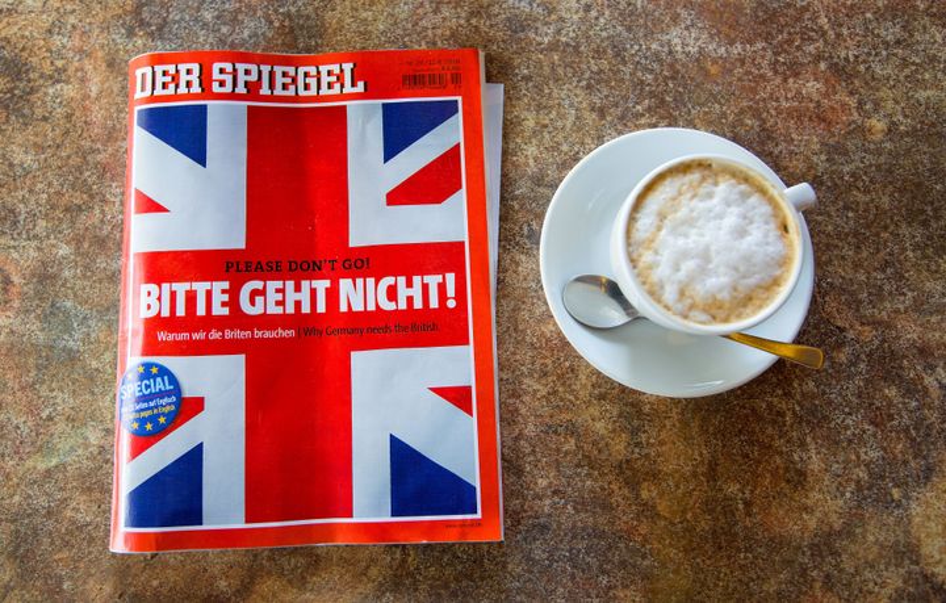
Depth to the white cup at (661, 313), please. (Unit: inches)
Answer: About 17.1 in
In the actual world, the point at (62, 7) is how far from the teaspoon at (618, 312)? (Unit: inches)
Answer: About 15.9 in
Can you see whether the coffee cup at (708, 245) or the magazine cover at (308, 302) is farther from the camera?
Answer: The magazine cover
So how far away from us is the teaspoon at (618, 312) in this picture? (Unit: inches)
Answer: About 19.2 in
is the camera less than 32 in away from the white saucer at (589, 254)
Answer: Yes
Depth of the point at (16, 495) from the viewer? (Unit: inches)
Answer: About 21.3 in
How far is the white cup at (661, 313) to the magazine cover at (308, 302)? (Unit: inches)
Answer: About 8.8 in
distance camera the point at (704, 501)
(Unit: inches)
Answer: About 21.1 in
